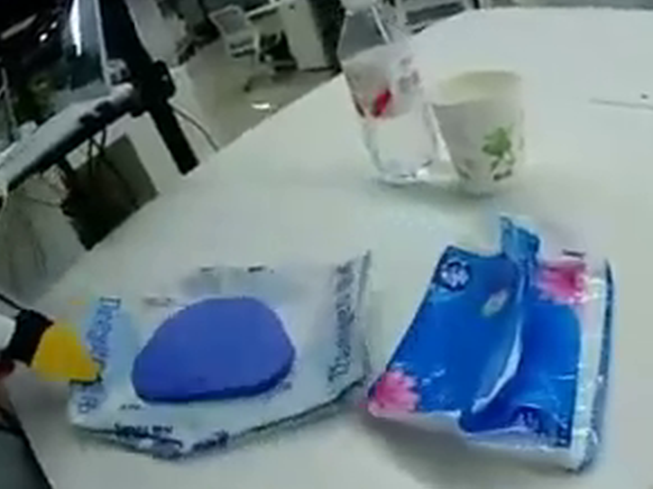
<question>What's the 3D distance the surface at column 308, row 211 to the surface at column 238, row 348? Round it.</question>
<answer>approx. 7 inches</answer>
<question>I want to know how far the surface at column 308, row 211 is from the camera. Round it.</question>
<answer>approx. 16 inches</answer>
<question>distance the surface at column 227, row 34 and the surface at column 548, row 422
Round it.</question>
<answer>approx. 190 inches</answer>
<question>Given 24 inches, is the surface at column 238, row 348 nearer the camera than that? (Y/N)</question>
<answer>Y</answer>
